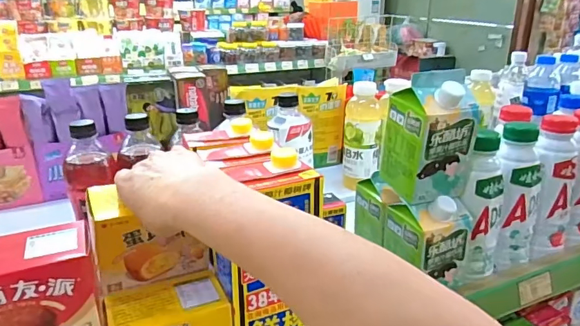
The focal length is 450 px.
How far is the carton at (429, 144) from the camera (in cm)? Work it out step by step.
Endpoints: (442, 70), (416, 204)
Actual span: about 15.4 cm
Span in the image = sqrt((442 - 416)^2 + (204 - 70)^2) = 136 px
Depth = focal length * actual span / span in the image = 450 * 15.4 / 136 = 51.0 cm
